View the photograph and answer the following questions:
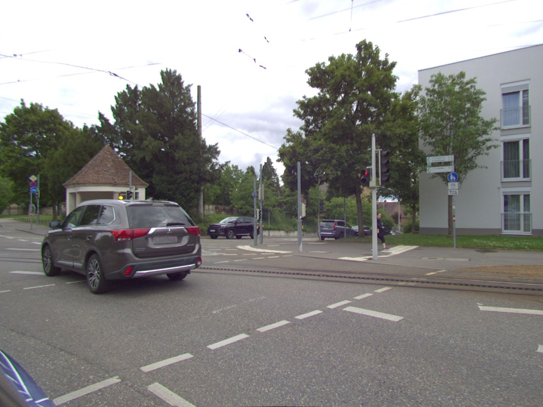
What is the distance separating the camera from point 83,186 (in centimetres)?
2286

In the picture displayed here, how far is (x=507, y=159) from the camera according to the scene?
17647 mm

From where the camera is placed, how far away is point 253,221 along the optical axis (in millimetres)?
16778

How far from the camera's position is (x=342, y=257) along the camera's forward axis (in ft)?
37.6

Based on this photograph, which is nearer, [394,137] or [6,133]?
[394,137]

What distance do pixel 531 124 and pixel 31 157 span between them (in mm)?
43507

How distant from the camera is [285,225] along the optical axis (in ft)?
126

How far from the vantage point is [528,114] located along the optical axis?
1691cm

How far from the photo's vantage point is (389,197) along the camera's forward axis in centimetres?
2822

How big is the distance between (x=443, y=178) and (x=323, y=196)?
76.8 ft

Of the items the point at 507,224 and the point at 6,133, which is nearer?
the point at 507,224

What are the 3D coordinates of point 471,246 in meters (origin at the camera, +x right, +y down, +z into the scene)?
(8.61, 1.79, 14.29)

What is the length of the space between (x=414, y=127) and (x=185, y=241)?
572 inches

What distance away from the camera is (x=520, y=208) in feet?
56.6

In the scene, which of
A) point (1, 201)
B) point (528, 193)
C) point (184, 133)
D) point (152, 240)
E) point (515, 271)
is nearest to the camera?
point (152, 240)

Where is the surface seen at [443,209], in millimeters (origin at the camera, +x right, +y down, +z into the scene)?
(9884, 361, 19107)

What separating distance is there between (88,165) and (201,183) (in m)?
8.10

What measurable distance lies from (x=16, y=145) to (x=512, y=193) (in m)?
44.2

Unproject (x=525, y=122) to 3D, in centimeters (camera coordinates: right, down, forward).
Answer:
(1315, -405, 1705)

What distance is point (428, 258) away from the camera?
12.2 metres

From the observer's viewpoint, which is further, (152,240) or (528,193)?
(528,193)

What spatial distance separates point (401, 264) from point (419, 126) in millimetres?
8957

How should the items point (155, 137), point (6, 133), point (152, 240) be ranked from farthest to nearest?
point (6, 133) → point (155, 137) → point (152, 240)
